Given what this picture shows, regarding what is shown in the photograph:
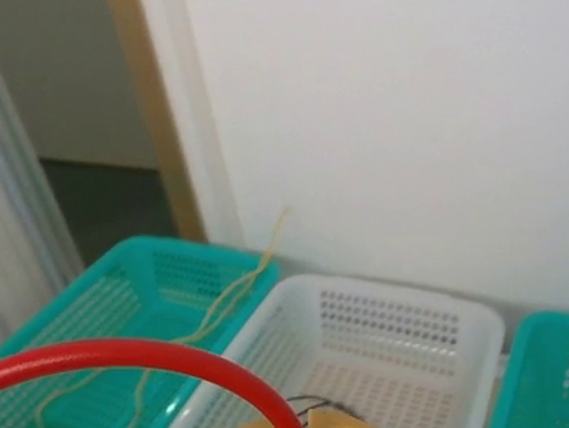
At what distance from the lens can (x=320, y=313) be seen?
0.704 meters

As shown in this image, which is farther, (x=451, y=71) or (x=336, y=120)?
(x=336, y=120)

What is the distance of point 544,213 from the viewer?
2.032 feet

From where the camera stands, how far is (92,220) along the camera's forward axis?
270.7cm

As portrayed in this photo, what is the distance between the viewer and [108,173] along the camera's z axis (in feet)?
10.202

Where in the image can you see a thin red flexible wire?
[52,363]

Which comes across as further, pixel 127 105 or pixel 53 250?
pixel 127 105

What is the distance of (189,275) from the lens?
811 millimetres

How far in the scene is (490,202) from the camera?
0.643m

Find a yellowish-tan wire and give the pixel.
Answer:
[221, 307]

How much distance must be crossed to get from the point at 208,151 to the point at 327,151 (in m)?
0.184

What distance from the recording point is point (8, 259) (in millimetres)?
880

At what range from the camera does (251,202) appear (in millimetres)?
823

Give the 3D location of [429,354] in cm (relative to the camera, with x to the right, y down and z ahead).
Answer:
(16.6, 16.1, 65.3)

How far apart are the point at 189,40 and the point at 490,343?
0.492 m

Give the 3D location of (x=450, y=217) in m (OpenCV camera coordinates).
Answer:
(0.195, 0.005, 0.679)

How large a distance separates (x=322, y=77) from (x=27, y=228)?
1.740ft

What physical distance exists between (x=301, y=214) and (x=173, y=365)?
714 mm

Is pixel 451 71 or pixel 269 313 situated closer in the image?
pixel 451 71
